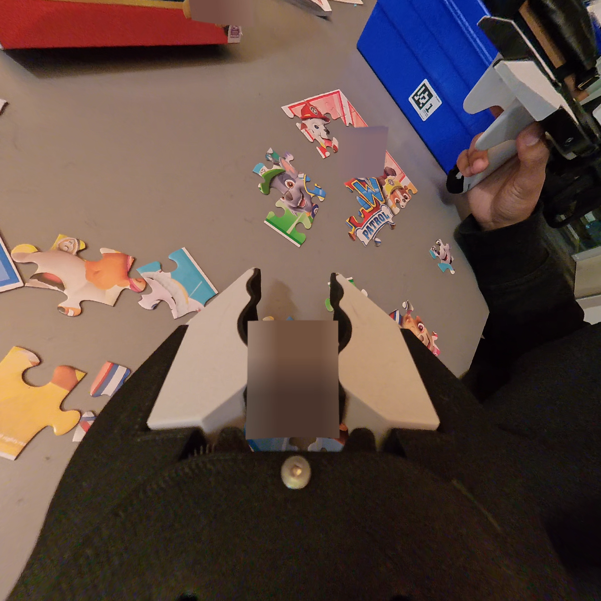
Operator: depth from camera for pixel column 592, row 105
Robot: 1.27 meters
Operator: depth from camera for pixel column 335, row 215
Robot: 0.25 meters
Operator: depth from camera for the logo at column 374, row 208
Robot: 0.28 meters
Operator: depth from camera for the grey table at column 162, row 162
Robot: 0.18 meters
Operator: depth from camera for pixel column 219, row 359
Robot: 0.08 meters
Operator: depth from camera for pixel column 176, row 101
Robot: 0.20 meters
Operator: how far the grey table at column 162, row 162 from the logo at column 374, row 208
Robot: 0.21 meters
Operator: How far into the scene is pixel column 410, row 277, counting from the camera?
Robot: 0.28 meters
